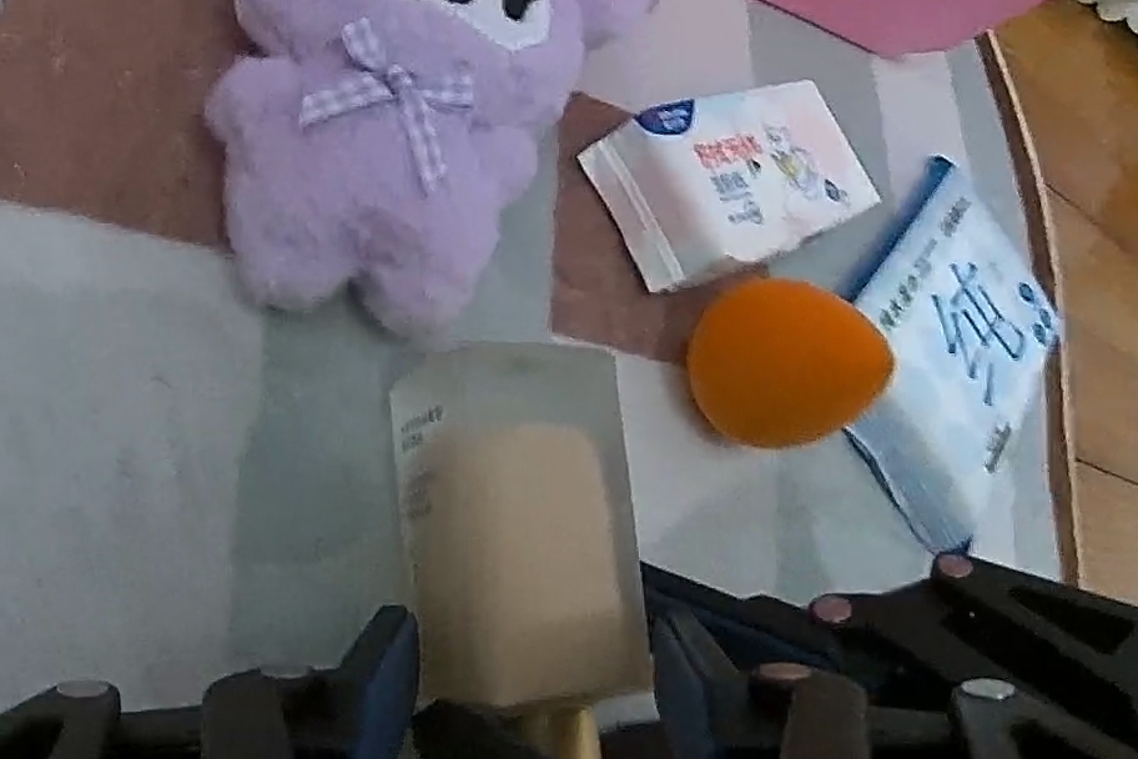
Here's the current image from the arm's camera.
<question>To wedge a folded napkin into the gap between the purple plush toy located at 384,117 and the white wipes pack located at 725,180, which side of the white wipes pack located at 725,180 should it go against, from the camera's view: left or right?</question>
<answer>Left.</answer>
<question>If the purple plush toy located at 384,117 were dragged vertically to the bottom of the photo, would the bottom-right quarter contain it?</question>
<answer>No.</answer>
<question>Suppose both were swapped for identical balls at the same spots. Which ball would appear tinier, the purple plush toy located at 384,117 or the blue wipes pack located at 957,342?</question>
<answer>The blue wipes pack.</answer>
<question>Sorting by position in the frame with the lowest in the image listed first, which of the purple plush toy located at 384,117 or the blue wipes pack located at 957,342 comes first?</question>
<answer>The blue wipes pack.</answer>
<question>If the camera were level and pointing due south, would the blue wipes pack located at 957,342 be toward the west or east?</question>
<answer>West.</answer>
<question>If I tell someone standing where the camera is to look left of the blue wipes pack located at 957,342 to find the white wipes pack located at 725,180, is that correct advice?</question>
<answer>Yes.</answer>
